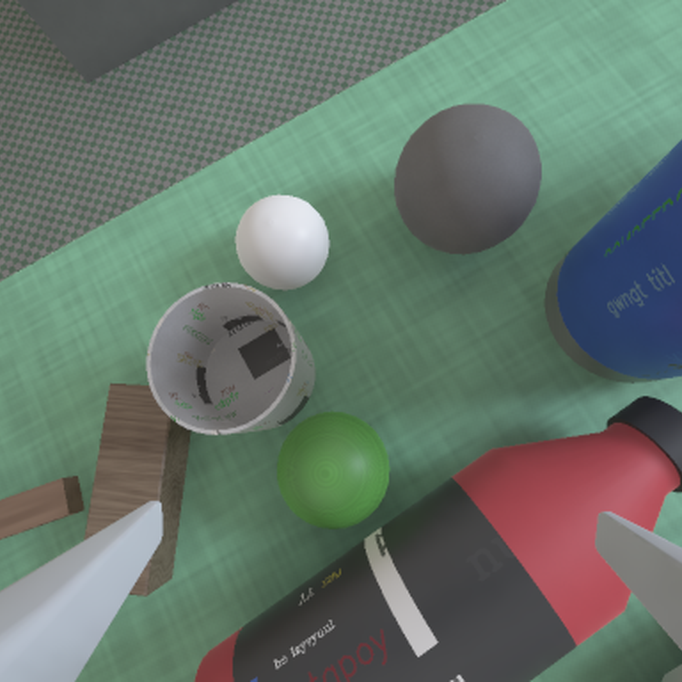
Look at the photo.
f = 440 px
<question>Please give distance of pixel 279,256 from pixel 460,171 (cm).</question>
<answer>7.3</answer>
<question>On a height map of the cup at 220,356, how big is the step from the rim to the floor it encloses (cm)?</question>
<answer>4.4</answer>
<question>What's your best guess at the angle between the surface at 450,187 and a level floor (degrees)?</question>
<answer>38</answer>
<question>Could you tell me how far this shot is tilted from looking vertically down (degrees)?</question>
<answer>13</answer>
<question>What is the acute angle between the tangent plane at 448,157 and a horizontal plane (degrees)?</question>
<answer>24</answer>
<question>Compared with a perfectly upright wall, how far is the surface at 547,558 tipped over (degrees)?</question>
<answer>84</answer>
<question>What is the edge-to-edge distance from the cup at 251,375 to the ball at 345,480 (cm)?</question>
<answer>0.6</answer>
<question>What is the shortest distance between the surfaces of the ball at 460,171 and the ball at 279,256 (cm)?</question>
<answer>3.0</answer>
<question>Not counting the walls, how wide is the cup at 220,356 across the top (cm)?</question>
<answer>4.9</answer>
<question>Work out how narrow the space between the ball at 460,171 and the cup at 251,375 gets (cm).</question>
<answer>6.1</answer>
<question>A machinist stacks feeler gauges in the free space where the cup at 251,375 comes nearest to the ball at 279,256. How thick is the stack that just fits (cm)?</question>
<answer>1.1</answer>
